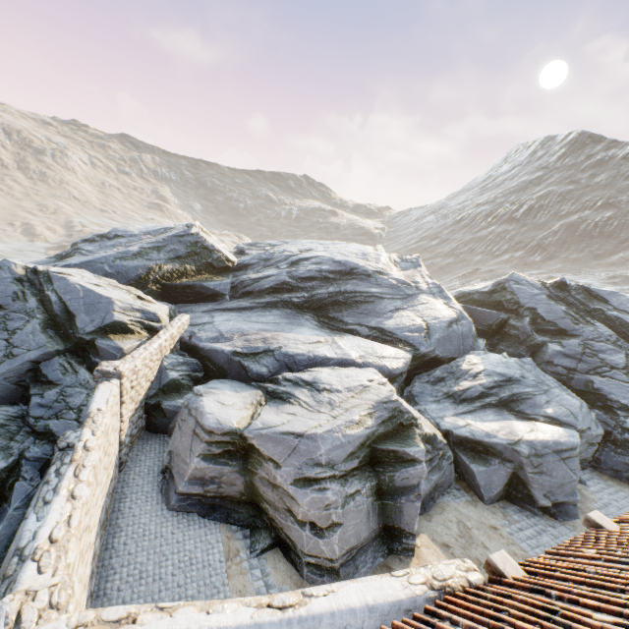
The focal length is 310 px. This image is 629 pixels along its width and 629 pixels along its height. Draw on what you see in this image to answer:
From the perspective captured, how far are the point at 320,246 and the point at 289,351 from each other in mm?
11849

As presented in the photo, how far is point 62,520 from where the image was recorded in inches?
181

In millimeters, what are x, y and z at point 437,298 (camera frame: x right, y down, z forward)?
(6980, -918, 17797)

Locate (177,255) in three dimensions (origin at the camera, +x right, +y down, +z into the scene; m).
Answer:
(-7.49, -3.25, 17.17)

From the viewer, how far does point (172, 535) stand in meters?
7.65

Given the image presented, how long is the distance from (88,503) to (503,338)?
20835mm

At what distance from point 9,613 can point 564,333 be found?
21624mm

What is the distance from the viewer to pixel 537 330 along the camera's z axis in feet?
58.3

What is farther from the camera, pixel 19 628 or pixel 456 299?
pixel 456 299

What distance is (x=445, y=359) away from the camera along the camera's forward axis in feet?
49.3

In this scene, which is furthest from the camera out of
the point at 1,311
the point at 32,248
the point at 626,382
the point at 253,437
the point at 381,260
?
the point at 32,248

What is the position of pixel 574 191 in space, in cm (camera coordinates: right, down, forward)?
(6473, -3071, 7831)

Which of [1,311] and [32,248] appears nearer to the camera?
[1,311]

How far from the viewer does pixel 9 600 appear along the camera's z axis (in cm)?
341

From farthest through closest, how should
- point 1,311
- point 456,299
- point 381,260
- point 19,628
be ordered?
1. point 456,299
2. point 381,260
3. point 1,311
4. point 19,628

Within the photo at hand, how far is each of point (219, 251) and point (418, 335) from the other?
12502 mm

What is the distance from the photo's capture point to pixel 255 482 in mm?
8016

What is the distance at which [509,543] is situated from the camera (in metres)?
9.08

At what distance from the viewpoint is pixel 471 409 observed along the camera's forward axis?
12.5m

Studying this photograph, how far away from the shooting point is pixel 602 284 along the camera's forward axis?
4222 cm

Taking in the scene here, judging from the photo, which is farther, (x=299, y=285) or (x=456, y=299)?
(x=456, y=299)

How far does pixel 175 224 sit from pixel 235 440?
16.7 meters

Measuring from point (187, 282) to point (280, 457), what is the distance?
12.0 metres
